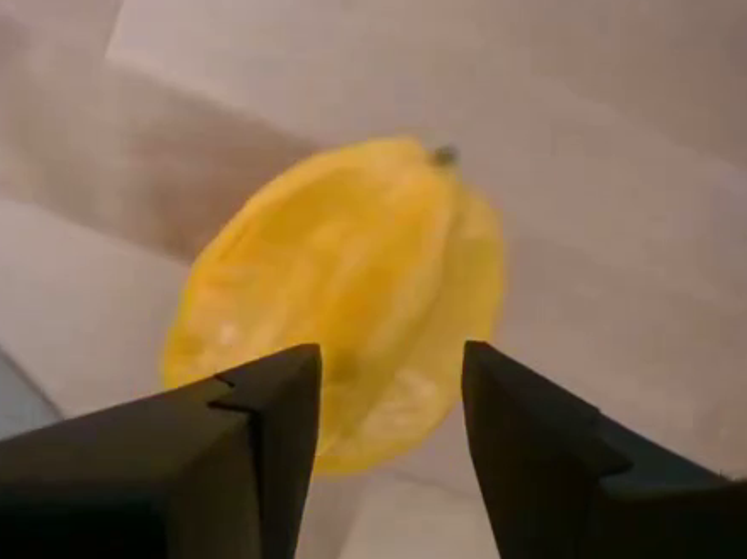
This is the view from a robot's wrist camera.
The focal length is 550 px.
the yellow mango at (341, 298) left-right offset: Left: 1.0 centimetres.
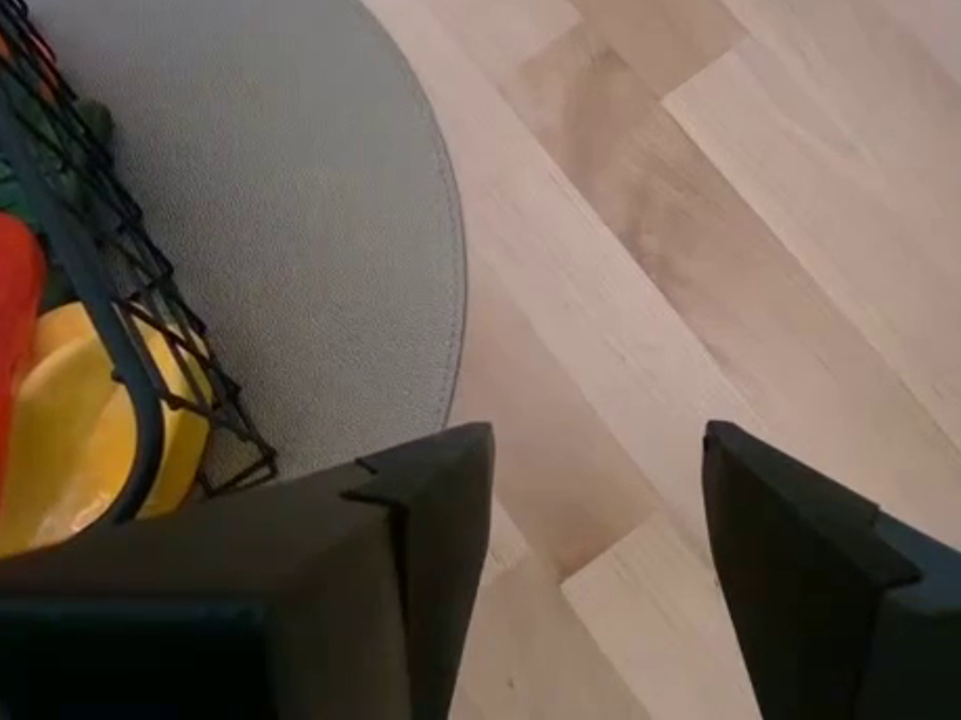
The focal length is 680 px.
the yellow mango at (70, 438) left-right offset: Left: 14.5 centimetres.
